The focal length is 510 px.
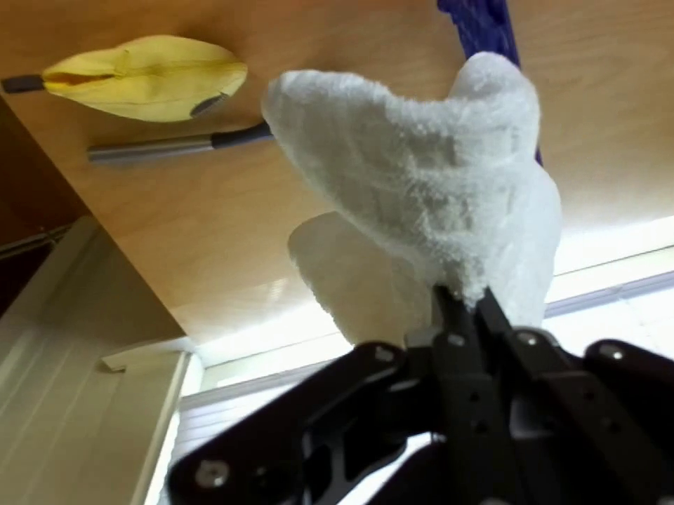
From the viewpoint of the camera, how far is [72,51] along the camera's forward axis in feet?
1.97

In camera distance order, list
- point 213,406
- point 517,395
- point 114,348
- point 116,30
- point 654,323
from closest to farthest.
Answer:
point 517,395 → point 116,30 → point 654,323 → point 213,406 → point 114,348

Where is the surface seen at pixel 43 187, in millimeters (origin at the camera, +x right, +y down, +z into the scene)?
(-859, -191, 1584)

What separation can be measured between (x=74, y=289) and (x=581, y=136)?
1.17 metres

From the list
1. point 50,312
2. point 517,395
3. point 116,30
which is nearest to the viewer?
point 517,395

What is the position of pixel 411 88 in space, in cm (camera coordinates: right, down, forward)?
(9.2, -20.1, 62.5)

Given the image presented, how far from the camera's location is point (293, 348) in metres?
0.91

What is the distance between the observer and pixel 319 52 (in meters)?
0.60

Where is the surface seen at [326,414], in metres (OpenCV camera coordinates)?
(-0.002, 0.031, 0.100)

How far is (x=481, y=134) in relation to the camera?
13.7 cm

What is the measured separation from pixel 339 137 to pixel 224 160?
55.2 cm

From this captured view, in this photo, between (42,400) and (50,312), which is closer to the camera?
(42,400)

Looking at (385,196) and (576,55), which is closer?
(385,196)

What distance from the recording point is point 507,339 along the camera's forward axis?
0.414ft

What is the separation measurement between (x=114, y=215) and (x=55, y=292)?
2.330 feet

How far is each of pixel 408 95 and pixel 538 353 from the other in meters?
0.56

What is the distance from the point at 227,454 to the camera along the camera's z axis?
0.09m

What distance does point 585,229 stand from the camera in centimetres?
74.7

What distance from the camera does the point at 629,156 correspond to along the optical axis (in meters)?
0.67

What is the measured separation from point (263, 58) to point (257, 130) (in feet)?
0.27

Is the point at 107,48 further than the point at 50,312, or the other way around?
the point at 50,312

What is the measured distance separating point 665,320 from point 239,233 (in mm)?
637

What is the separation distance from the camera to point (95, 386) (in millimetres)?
967
